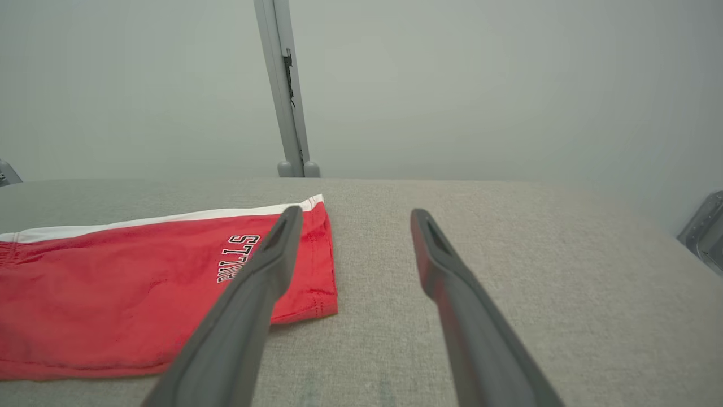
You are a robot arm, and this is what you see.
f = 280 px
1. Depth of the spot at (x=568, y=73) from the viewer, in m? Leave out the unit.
0.511
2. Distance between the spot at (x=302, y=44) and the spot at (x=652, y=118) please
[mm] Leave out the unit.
729
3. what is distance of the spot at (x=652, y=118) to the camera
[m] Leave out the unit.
0.532
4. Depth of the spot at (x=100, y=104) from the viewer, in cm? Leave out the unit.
65.7
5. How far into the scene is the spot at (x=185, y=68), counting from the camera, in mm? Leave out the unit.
587
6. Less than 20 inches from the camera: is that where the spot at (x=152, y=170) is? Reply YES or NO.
NO
